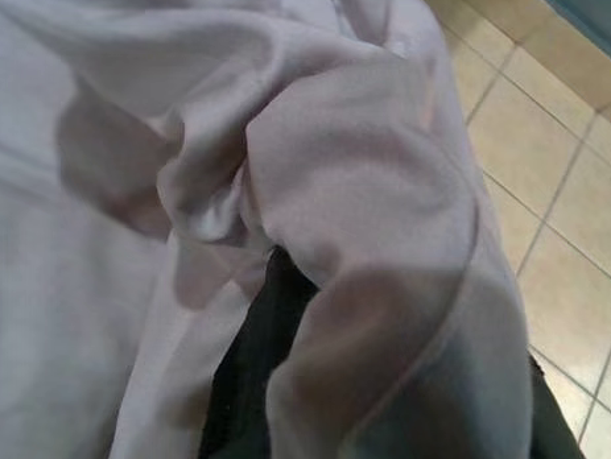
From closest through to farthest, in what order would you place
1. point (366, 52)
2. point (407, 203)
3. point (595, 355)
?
point (407, 203) → point (366, 52) → point (595, 355)

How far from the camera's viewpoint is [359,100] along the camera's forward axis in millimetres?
76

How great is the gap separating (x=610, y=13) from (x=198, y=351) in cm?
96.8

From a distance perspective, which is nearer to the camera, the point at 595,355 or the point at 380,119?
the point at 380,119

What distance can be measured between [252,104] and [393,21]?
0.041m

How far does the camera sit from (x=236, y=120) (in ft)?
0.308

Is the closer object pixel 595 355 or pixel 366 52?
pixel 366 52

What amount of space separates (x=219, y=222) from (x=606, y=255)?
938mm

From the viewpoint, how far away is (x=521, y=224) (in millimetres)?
844

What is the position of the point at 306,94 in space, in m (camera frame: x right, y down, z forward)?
(0.000, -0.021, 0.081)

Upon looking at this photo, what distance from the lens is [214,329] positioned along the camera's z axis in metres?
0.106

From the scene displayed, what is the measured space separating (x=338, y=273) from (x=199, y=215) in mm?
55

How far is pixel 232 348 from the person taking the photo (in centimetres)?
7.1

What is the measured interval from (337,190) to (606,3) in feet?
3.173

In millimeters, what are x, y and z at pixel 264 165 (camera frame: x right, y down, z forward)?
(-6, -10, 81)

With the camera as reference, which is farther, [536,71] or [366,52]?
[536,71]

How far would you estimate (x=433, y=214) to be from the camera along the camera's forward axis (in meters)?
0.063

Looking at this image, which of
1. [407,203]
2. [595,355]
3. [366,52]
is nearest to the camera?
[407,203]

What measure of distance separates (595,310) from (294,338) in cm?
92.3

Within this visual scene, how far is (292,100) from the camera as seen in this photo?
0.268ft

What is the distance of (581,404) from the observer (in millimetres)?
802

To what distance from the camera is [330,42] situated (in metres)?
0.092

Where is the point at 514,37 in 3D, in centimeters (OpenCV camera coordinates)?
(37.8, -34.8, 93.9)
